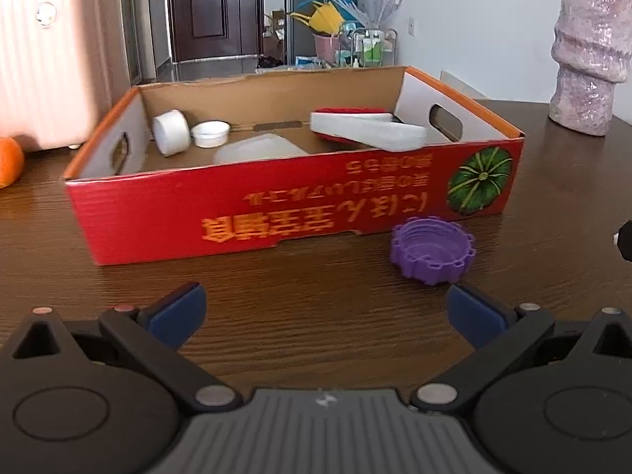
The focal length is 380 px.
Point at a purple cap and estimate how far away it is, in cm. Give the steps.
Position in the image: (432, 250)
Opposite edges: (392, 238), (471, 263)
Apparent span = sqrt((471 - 392)^2 + (263 - 238)^2) = 83 px
Real span: about 5.2 cm
Distance = focal length * real span / apparent span = 380 * 5.2 / 83 = 23.8 cm
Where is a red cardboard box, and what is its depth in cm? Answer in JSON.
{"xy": [142, 204], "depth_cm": 21.1}
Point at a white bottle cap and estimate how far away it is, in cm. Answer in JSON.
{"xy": [212, 133], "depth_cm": 39.6}
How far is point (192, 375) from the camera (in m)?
0.07
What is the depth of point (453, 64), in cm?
134.7
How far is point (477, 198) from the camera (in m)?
0.28
